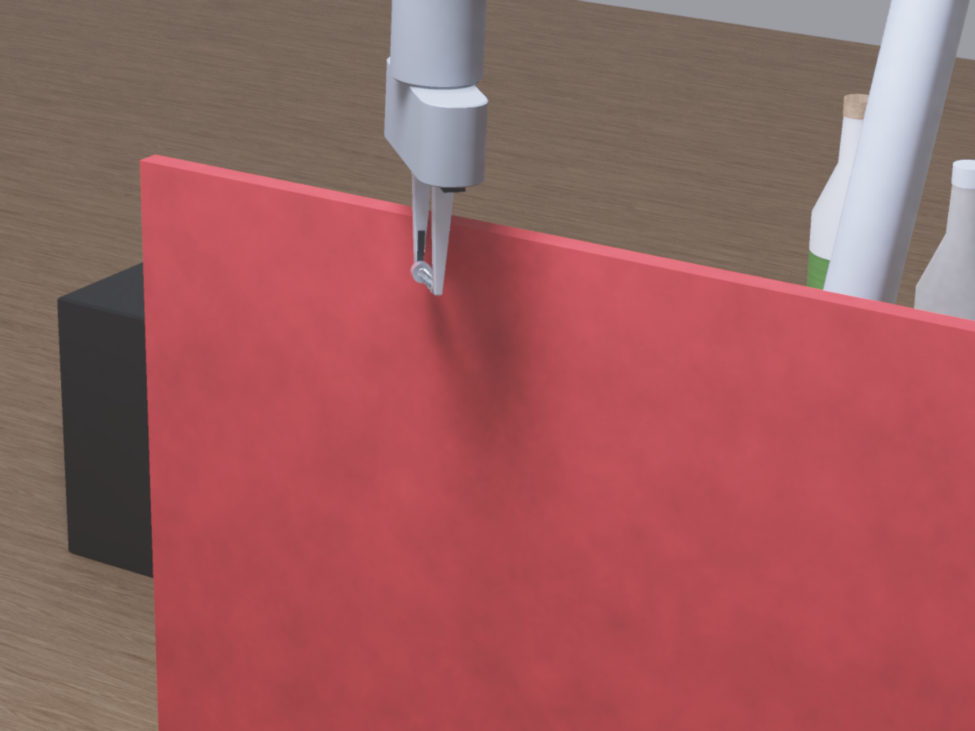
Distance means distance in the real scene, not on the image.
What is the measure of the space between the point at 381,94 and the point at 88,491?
2837 mm

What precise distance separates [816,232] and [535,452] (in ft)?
1.994

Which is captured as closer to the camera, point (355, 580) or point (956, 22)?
point (956, 22)

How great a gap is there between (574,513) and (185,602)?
413 mm

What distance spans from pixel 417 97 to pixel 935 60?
396 mm

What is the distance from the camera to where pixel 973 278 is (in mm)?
2191

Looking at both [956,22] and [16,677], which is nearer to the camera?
[956,22]

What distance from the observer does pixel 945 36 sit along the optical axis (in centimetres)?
187.0

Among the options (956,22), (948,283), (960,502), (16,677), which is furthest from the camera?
(16,677)

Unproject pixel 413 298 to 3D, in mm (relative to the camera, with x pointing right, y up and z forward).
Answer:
(-57, 51, 1930)

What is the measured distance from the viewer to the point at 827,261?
7.919 feet

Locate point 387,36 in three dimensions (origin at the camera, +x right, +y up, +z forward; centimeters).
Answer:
(-28.3, 92.6, 713.1)

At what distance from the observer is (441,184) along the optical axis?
1.769m

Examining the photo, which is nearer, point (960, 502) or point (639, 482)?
point (960, 502)

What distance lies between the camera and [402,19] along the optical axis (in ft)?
5.832

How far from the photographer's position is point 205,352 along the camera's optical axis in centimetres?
205.8

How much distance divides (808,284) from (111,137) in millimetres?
3901

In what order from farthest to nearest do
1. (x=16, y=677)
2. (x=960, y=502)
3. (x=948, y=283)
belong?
(x=16, y=677)
(x=948, y=283)
(x=960, y=502)

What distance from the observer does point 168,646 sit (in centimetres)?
218.1

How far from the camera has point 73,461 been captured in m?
3.872

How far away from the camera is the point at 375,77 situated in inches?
264.02

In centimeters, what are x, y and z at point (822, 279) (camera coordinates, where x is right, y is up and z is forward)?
(32.1, 8.2, 242.3)

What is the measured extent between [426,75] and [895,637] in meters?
0.518
